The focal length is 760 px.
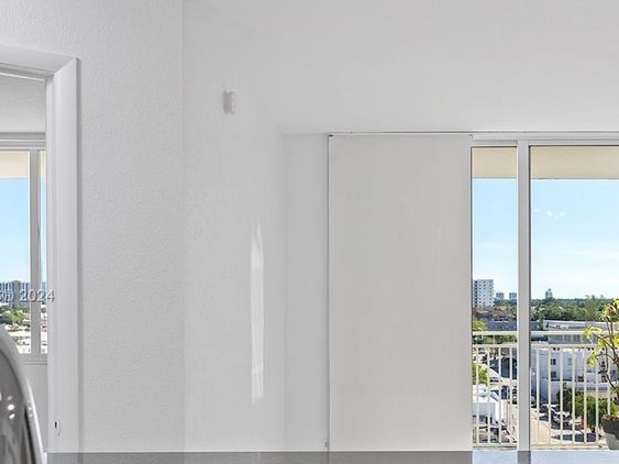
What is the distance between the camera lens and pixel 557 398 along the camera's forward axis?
5.50m

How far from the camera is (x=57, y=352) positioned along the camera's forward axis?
2711mm

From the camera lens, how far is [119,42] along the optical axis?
287 centimetres

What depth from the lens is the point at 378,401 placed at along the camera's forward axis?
5498 mm

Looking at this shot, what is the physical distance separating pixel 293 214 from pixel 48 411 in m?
3.19

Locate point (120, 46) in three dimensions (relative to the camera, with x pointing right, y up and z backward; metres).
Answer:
(-0.65, 0.64, -2.86)

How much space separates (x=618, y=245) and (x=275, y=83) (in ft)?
9.50

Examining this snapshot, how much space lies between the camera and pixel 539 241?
217 inches

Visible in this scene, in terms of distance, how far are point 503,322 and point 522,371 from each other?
1.27 feet

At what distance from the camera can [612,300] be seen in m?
5.43

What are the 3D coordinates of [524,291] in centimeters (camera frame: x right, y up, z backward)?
(159, -44, -548)

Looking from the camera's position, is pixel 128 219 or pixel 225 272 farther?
pixel 225 272

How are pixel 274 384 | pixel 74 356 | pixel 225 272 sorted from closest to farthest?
pixel 74 356 < pixel 225 272 < pixel 274 384

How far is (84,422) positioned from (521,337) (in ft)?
11.9

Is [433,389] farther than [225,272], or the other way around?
[433,389]

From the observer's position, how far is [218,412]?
3335mm

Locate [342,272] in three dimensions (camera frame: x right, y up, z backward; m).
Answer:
(0.25, -0.30, -5.61)

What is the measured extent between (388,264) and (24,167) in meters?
3.26

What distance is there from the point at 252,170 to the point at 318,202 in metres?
1.38

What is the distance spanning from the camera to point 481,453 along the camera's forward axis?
117cm

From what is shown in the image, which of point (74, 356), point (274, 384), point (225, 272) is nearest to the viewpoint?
point (74, 356)

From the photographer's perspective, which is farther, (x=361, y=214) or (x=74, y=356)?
(x=361, y=214)

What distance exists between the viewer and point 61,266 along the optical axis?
271cm
